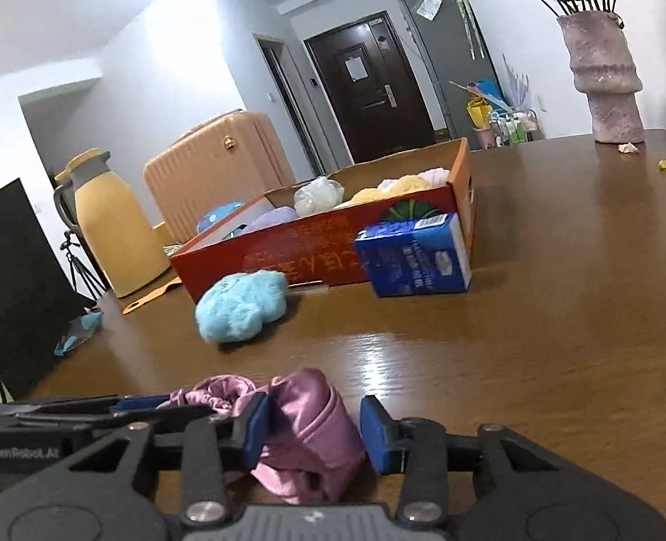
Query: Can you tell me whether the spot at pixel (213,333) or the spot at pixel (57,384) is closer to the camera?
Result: The spot at pixel (213,333)
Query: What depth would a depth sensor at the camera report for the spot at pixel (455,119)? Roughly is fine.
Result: Roughly 281 cm
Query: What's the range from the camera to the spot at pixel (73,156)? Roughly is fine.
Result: Roughly 334 cm
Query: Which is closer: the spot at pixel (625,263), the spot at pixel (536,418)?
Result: The spot at pixel (536,418)
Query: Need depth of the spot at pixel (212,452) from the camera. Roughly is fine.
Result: Roughly 7 cm
